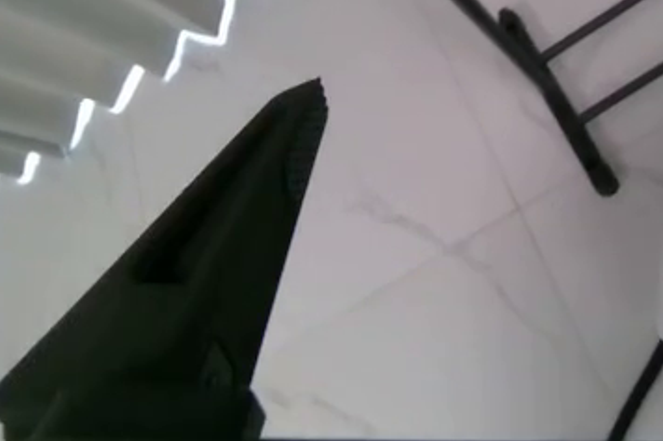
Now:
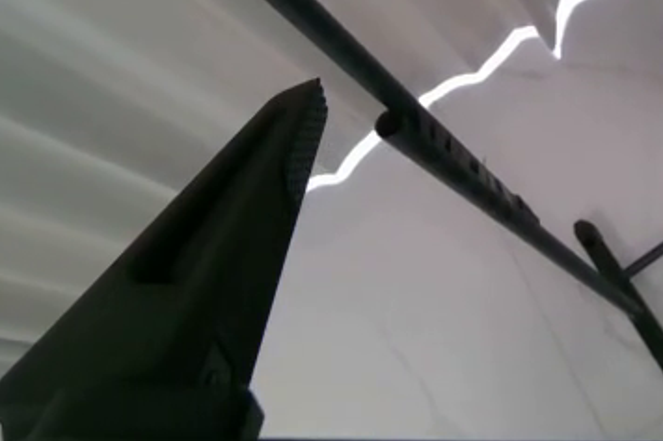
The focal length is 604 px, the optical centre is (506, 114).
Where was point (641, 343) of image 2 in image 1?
[552, 118]
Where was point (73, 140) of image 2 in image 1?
out of view
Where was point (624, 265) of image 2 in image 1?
[542, 49]
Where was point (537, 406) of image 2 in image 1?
[454, 174]
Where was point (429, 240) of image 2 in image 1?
[361, 32]
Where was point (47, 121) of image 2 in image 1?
out of view
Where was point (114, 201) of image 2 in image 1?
out of view
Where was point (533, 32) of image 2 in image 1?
out of view
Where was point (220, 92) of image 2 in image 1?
out of view
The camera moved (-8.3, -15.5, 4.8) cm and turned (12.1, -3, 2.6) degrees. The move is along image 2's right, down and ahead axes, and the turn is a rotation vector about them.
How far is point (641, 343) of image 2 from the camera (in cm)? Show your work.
Match in image 1: (552, 118)
Lens distortion: small
With the camera's turn undone = (552, 118) rotated by (-12.1, 3, -2.6) degrees = (589, 245)
Disparity in y = 245 - 343 = -98 px
Pixels from centre = 245 - 114 = 131 px
Depth = (focal length * move down - pixels from centre * move ahead) / disparity = (604 * (-15.5) - 131 * 4.8) / (-98) = (-9362 - 628.8) / (-98) = -9990.8 / (-98) = 101.9 cm
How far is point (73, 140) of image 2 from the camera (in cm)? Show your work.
Match in image 1: out of view, so can't triangulate
Estimated depth ≈ 107.2 cm
